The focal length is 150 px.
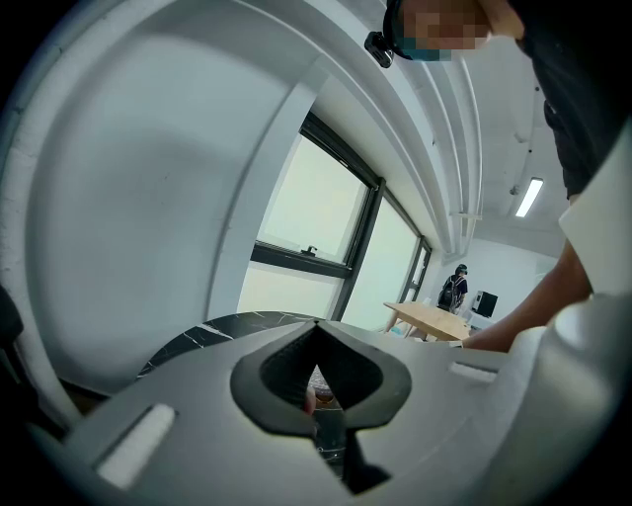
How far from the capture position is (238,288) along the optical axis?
0.45 m

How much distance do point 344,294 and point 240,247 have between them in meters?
1.02

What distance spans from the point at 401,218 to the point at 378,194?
2.656 ft

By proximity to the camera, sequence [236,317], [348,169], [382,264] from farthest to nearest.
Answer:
[382,264]
[348,169]
[236,317]

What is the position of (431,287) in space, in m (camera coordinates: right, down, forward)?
(2.665, 0.860, 2.870)

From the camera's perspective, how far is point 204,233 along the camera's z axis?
37.3cm

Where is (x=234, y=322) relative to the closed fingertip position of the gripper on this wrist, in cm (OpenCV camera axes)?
(-25.8, 17.4, 29.4)

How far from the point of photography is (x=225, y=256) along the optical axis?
1.328 feet

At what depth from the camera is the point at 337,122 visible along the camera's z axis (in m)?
0.76

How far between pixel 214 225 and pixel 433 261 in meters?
3.99

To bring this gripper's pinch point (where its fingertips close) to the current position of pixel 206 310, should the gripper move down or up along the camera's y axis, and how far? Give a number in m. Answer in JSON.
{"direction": "down", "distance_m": 0.145}

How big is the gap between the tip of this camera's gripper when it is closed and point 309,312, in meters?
1.14

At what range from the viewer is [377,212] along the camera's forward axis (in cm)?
123.0

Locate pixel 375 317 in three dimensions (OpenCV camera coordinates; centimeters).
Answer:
(87.6, 98.2, 195.5)

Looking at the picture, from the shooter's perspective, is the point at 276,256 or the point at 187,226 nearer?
the point at 187,226

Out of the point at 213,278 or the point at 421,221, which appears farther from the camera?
the point at 421,221

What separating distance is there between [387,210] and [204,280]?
1672 millimetres

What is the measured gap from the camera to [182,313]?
1.182 feet

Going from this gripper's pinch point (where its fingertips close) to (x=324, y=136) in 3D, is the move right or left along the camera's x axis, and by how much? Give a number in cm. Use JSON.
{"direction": "right", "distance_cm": 5.1}

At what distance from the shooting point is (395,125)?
2.637 ft

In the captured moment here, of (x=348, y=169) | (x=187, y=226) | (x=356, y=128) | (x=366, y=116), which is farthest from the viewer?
(x=348, y=169)

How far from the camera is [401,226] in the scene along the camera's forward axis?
1.81 m

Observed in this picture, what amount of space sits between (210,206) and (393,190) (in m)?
1.53

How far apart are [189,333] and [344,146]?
4.132 ft

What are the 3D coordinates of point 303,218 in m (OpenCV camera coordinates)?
(-0.074, -0.201, 0.955)

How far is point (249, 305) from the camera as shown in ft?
2.78

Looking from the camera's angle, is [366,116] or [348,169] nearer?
[366,116]
